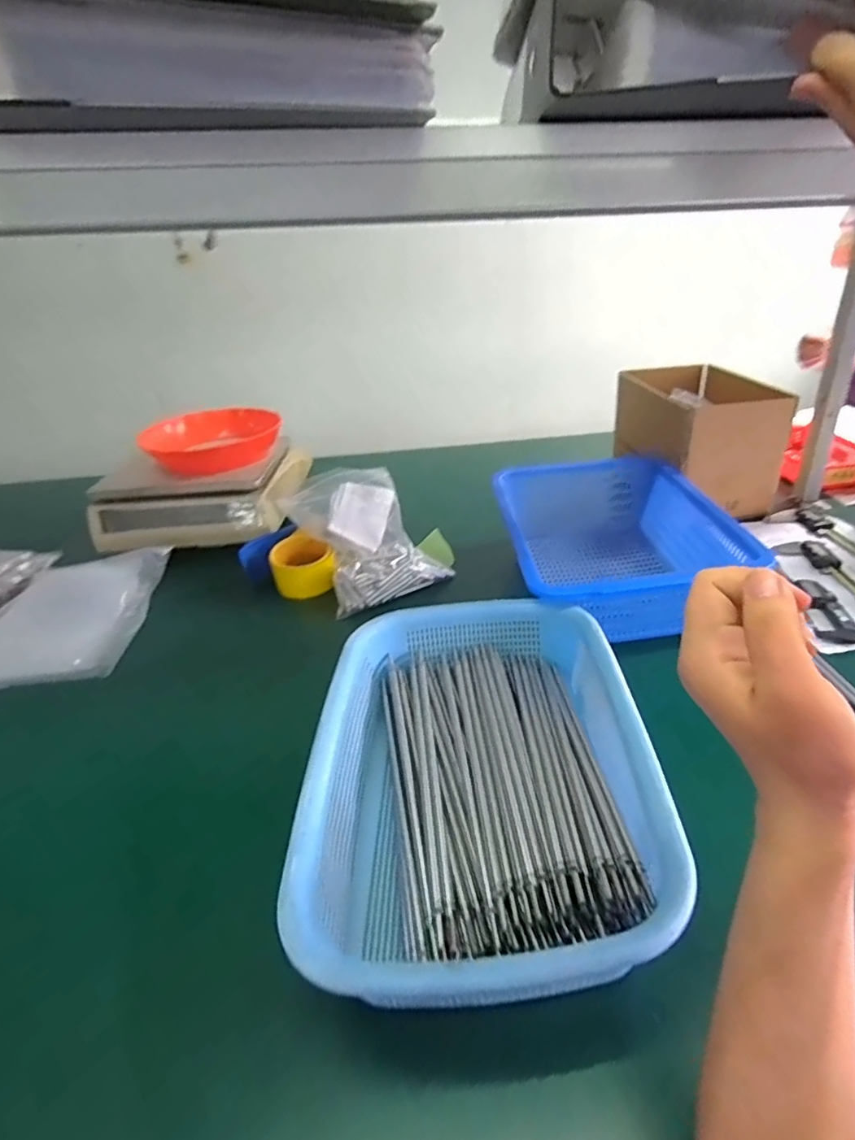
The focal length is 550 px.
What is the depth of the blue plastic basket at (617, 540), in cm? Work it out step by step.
Edges: (514, 552), (771, 552)
Physical size ≈ 33.7 cm
Size in pixels = 771 - 514 = 257 px
Depth = focal length × physical size / size in pixels = 550 × 33.7 / 257 = 72.1 cm
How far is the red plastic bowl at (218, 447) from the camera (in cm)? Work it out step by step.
Edges: (136, 445), (282, 426)
Physical size ≈ 24.2 cm
Size in pixels = √((282 - 136)² + (445 - 426)²) = 147 px
Depth = focal length × physical size / size in pixels = 550 × 24.2 / 147 = 90.5 cm
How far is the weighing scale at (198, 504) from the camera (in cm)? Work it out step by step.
Edges: (85, 509), (301, 486)
Physical size ≈ 37.1 cm
Size in pixels = √((301 - 85)² + (509 - 486)²) = 217 px
Depth = focal length × physical size / size in pixels = 550 × 37.1 / 217 = 94.0 cm
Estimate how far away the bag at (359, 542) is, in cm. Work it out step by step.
Edges: (334, 469), (398, 598)
Physical size ≈ 21.0 cm
Size in pixels = √((398 - 334)² + (598 - 469)²) = 144 px
Depth = focal length × physical size / size in pixels = 550 × 21.0 / 144 = 80.2 cm
